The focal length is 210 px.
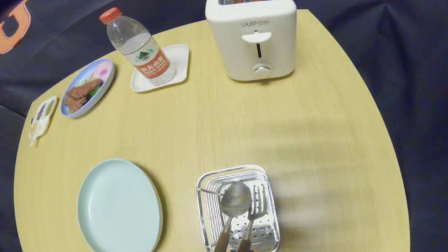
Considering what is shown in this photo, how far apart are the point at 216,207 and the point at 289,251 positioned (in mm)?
129

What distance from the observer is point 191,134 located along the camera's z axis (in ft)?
1.134

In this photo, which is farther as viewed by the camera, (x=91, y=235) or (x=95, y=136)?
(x=95, y=136)

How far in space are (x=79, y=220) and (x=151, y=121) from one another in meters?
0.272

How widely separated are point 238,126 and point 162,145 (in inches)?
5.32

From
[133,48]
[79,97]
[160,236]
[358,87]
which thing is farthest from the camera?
[79,97]

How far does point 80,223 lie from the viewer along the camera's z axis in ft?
0.922

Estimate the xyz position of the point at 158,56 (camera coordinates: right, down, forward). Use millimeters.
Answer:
(-123, -155, 350)

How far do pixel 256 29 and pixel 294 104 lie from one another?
16.2 cm

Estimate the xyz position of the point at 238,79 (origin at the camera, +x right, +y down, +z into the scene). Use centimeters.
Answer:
(2.4, -9.8, 36.2)

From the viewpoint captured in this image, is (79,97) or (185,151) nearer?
(185,151)

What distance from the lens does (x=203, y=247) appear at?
0.247m

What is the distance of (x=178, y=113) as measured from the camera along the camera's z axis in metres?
0.376

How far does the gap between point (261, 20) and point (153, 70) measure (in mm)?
226

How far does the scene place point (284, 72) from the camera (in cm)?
34.0

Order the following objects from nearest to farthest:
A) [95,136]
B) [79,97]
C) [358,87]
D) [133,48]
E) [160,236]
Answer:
[160,236] < [133,48] < [358,87] < [95,136] < [79,97]

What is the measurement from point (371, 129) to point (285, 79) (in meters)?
0.185

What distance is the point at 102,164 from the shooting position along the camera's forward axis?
32.6 centimetres

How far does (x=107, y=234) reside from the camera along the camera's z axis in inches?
11.03

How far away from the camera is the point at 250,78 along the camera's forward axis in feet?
1.154

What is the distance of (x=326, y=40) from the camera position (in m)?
0.407

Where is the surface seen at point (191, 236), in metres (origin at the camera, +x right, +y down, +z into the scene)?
(-0.053, 0.183, 0.259)

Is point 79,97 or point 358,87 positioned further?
point 79,97
